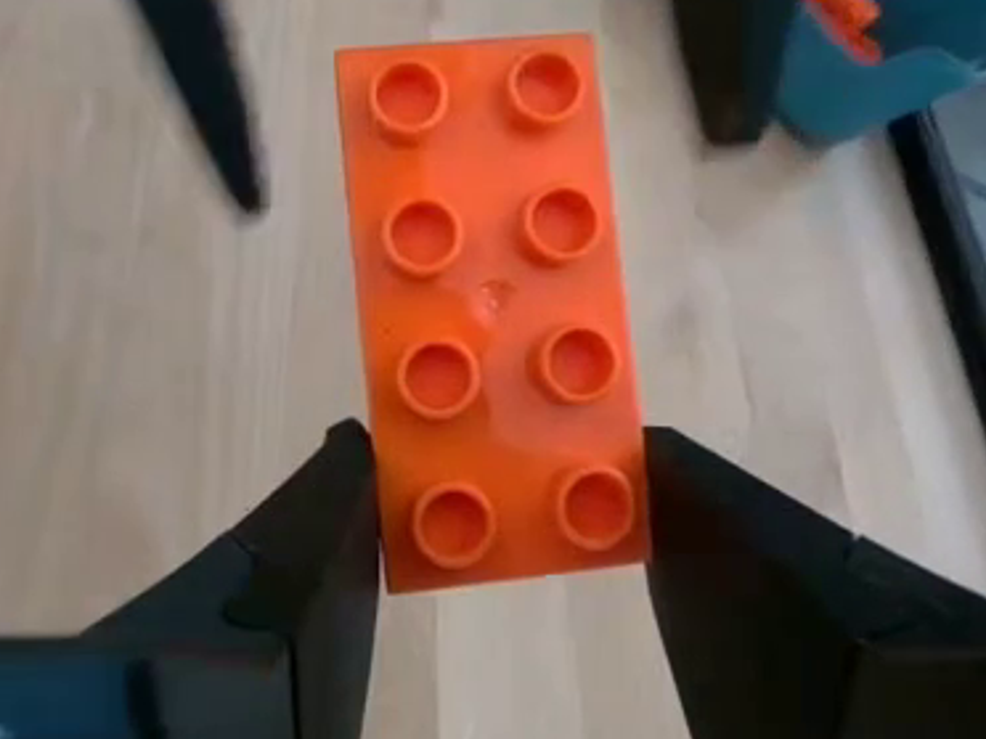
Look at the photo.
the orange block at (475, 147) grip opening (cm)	3.0
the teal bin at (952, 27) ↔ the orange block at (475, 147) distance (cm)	47.3
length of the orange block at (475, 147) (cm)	6.2
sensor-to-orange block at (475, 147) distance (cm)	10.0
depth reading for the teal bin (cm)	45.6
